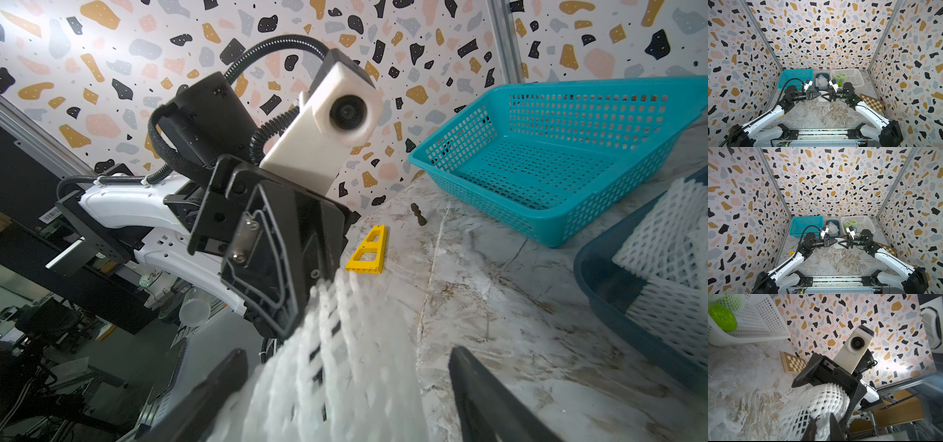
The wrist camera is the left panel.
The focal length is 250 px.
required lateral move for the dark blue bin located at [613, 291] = right
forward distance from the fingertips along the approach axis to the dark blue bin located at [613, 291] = 0.158 m
